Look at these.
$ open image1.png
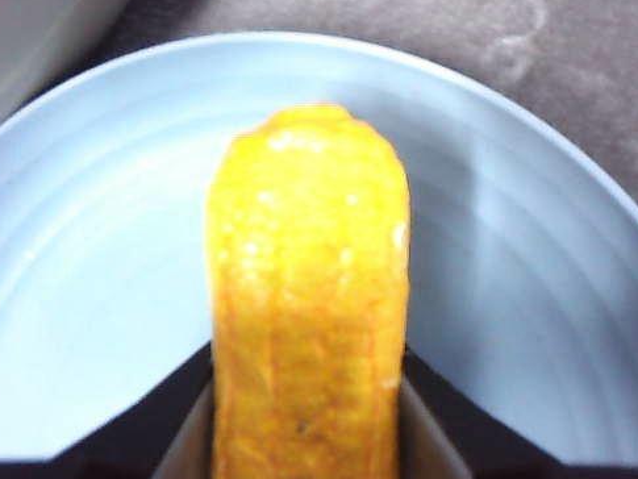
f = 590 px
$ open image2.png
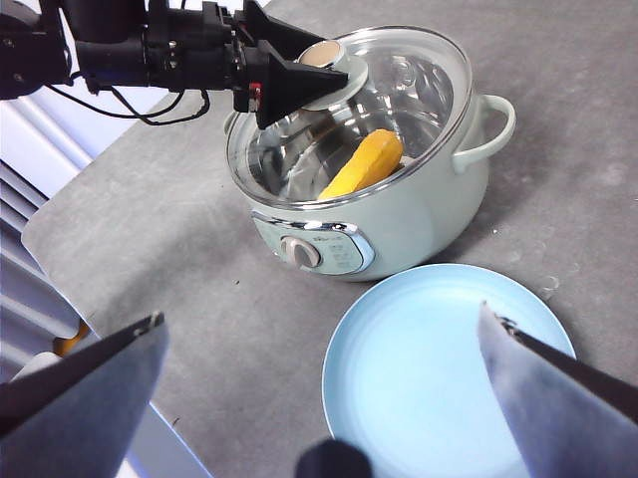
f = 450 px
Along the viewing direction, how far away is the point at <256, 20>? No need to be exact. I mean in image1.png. 159 millimetres
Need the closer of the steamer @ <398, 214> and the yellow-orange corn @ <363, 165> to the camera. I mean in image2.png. the steamer
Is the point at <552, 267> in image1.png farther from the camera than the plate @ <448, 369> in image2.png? no
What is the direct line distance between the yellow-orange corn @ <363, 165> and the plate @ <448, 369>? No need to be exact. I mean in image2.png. 203 millimetres
